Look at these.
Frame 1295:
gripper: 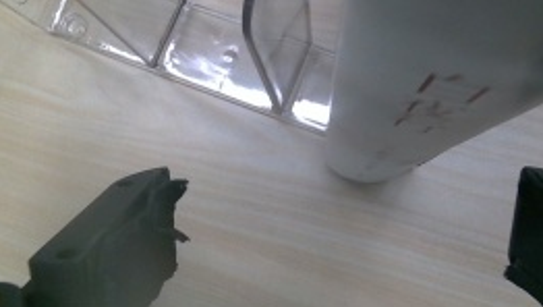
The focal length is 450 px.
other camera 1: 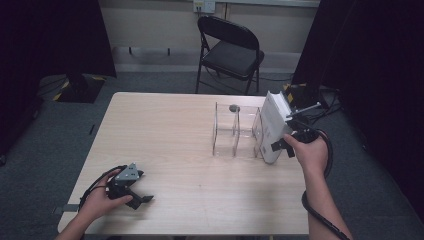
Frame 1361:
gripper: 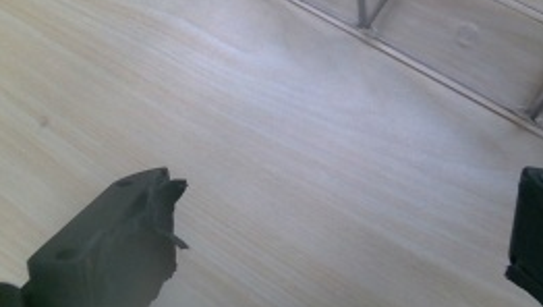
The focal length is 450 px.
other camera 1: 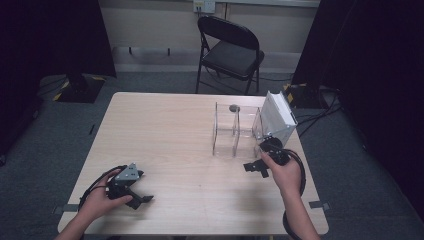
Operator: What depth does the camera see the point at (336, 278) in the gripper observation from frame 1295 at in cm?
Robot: 24.0 centimetres
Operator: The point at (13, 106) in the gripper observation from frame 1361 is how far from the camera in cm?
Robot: 24.7 centimetres
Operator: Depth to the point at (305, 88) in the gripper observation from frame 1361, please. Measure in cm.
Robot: 20.8 centimetres
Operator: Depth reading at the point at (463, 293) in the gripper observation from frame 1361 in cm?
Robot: 17.2 centimetres
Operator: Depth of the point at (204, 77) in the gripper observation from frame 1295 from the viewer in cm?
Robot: 26.7 centimetres
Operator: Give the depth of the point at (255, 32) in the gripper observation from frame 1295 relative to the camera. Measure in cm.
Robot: 15.2 centimetres
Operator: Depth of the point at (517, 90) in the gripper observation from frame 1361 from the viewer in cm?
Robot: 18.4 centimetres
